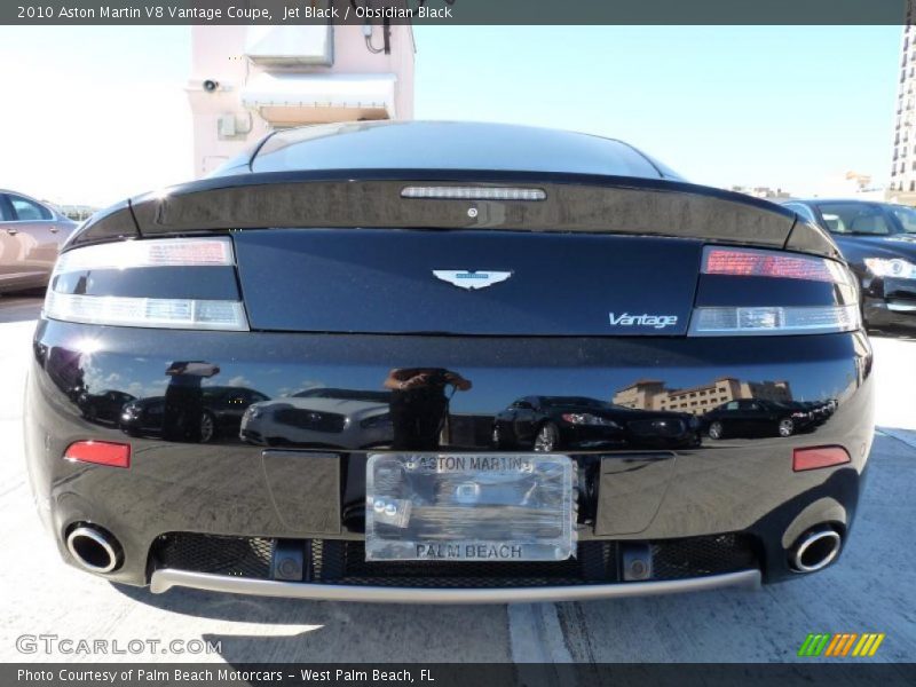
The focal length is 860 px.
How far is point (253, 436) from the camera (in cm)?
154.1
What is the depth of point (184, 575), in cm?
159.5
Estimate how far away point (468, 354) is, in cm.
154.2
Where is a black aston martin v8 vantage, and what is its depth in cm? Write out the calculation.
Position in the image: (443, 374)
Edges: (31, 374), (867, 374)
Apparent size = 867 - 31 = 836 px
Physical size: about 155.3 cm
Depth = focal length * physical size / apparent size = 860 * 155.3 / 836 = 159.8 cm
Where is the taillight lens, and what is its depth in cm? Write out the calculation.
Position in the image: (149, 303)
Edges: (50, 285), (236, 287)
Apparent size = sqrt((236 - 50)^2 + (287 - 285)^2) = 186 px
Physical size: about 35.0 cm
Depth = focal length * physical size / apparent size = 860 * 35.0 / 186 = 161.8 cm
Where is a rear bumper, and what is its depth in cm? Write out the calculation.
Position in the image: (500, 378)
Edges: (31, 441), (867, 441)
Apparent size = 867 - 31 = 836 px
Physical size: about 153.3 cm
Depth = focal length * physical size / apparent size = 860 * 153.3 / 836 = 157.7 cm
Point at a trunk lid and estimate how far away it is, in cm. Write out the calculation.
Position in the image: (460, 263)
Edges: (241, 277), (694, 284)
Apparent size = sqrt((694 - 241)^2 + (284 - 277)^2) = 453 px
Physical size: about 84.0 cm
Depth = focal length * physical size / apparent size = 860 * 84.0 / 453 = 159.5 cm
